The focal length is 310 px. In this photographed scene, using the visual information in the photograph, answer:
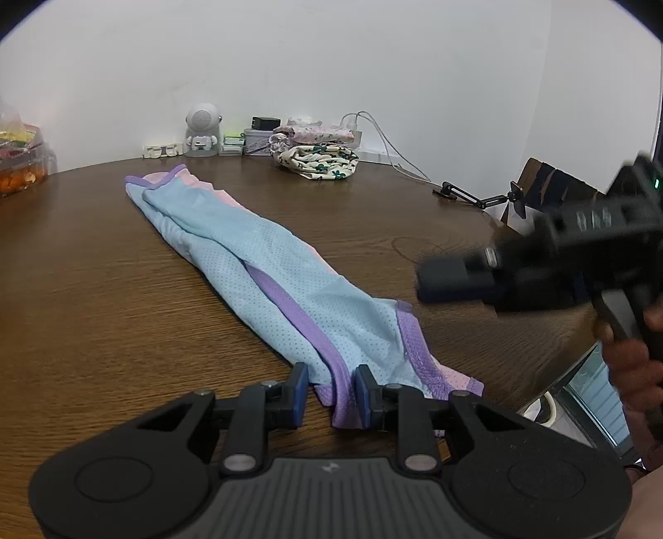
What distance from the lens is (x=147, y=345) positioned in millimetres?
174

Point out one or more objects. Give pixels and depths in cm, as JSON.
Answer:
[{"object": "wooden table", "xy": [104, 290], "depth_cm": 20.4}]

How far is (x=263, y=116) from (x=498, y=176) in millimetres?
997

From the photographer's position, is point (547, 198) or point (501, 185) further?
point (501, 185)

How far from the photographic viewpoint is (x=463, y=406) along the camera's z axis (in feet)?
0.279

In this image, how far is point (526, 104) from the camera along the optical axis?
0.936 m

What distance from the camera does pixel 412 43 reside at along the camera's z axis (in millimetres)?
672

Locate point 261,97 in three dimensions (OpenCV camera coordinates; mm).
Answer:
(-180, -512, 654)

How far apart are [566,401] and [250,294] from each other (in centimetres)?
155.7

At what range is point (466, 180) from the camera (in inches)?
41.73

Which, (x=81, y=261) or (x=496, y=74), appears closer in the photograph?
(x=81, y=261)

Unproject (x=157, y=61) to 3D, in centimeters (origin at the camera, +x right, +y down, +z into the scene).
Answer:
(-41.7, -56.3, 48.3)

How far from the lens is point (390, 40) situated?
65.2 centimetres

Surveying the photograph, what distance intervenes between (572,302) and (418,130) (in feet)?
3.028

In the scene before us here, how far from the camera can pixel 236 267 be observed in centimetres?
22.7

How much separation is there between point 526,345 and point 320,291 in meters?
0.194

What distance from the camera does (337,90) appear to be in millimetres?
711

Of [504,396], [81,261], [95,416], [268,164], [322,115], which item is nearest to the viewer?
[95,416]
